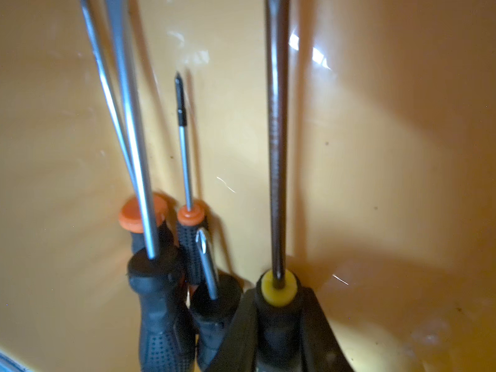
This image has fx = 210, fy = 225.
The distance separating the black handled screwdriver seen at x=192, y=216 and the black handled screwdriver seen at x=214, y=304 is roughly 4.4 cm.
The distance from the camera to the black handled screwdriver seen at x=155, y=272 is 8.6 cm.
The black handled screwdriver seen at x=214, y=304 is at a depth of 10.3 cm.
